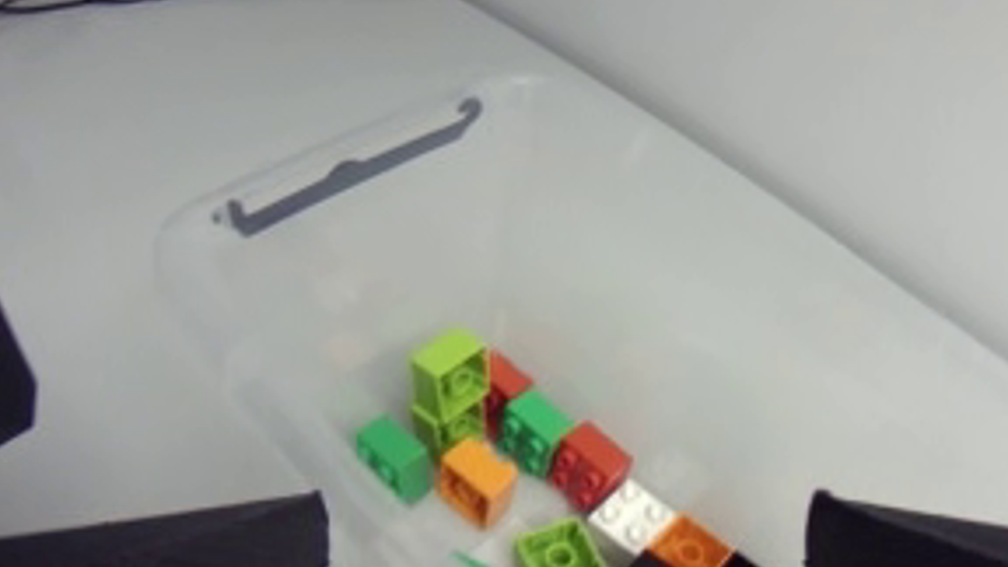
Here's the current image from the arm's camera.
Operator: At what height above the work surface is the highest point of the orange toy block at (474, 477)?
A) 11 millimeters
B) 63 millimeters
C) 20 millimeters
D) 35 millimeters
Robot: D)
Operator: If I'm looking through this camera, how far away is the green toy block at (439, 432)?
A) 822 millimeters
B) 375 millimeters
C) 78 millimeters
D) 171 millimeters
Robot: B)
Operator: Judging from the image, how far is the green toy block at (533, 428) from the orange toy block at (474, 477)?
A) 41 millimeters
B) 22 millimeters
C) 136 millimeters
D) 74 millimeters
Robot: A)
